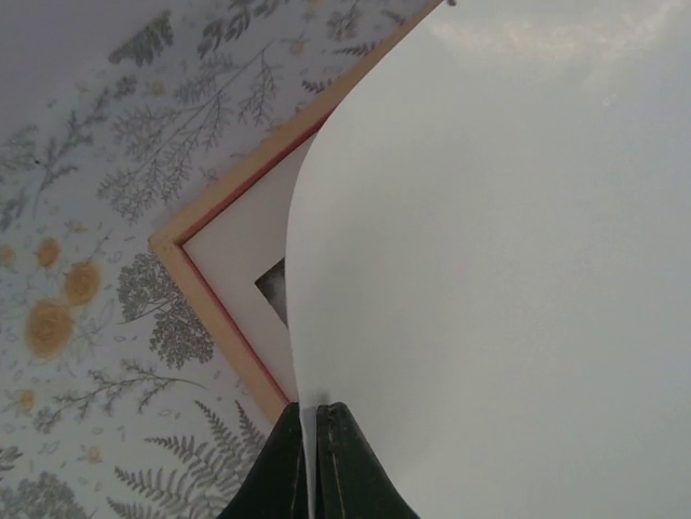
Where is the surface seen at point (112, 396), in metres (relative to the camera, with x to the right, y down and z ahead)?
(-0.157, 0.092, 0.303)

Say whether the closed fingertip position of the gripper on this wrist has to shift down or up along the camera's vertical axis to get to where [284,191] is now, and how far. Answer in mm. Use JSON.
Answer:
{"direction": "up", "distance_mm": 78}

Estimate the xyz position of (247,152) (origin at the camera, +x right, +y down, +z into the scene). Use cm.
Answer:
(-6.7, -7.3, 31.5)

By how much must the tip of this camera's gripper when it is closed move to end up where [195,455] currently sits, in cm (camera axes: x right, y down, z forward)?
(-8.9, 9.1, 19.5)

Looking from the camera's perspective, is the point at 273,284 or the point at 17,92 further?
the point at 17,92

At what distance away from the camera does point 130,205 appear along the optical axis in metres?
0.322

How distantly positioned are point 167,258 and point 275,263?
70 mm

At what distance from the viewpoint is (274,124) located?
0.315m

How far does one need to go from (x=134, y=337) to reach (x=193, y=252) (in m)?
0.073

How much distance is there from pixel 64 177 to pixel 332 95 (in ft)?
0.688

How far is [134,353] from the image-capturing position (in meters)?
0.305

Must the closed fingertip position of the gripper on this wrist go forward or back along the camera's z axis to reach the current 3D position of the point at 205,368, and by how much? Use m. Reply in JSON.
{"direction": "forward", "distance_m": 0.202}

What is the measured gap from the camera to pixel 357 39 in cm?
31.6

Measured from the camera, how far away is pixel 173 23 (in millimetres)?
339

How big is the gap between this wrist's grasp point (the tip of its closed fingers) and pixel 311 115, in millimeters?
236

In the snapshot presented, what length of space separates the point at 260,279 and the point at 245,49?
0.167 meters

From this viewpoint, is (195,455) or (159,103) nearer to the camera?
(195,455)

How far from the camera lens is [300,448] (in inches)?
2.79

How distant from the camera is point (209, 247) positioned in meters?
0.298

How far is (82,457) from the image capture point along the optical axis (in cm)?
29.9

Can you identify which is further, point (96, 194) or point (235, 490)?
point (96, 194)

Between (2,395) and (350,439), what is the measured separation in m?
0.352

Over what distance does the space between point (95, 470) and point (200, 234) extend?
173 millimetres

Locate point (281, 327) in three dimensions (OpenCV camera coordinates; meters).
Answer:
(-0.041, 0.042, 0.290)

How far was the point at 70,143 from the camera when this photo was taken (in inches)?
13.23
